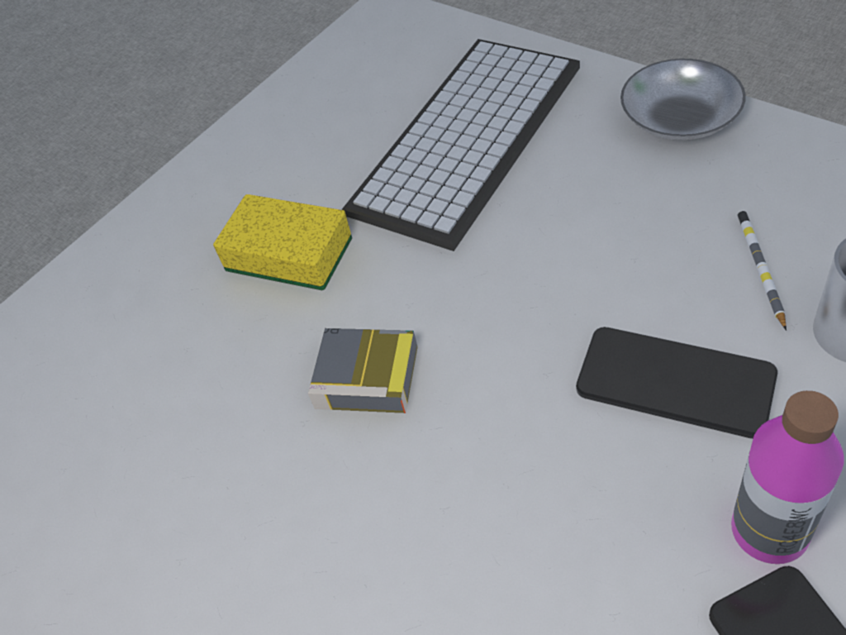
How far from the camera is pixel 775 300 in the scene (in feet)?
2.587

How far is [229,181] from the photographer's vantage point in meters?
1.001

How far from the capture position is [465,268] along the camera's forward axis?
87.4cm

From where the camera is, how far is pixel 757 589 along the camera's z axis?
639 mm

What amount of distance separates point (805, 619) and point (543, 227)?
42.4 cm

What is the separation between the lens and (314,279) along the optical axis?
2.857 feet

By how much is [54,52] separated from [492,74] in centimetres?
183.9

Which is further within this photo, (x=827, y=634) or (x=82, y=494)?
(x=82, y=494)

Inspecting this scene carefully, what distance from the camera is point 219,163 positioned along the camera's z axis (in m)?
1.023

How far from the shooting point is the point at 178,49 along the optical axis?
2.377m

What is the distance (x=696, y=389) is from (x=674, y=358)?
34 millimetres

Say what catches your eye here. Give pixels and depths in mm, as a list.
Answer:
- pen (762, 268): 812 mm
- bowl (682, 98): 973 mm

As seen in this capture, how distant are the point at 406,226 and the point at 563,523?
1.123ft

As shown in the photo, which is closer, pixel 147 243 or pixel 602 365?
pixel 602 365

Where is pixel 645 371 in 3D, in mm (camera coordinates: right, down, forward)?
(186, 45, 763)

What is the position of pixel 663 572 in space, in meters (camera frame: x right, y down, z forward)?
(0.176, 0.186, 0.665)

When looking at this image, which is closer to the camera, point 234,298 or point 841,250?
point 841,250

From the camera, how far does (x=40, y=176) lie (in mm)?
2131
